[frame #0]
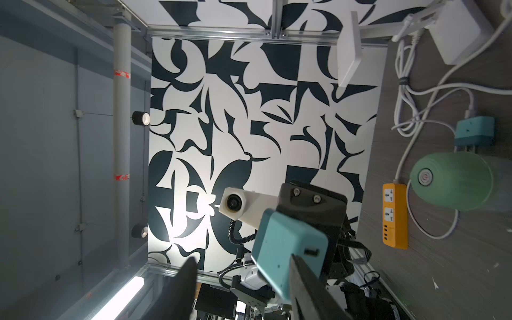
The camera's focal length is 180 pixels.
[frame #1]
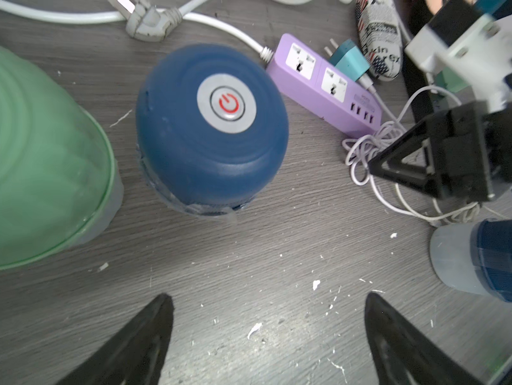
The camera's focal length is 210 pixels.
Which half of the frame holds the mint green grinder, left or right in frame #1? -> left
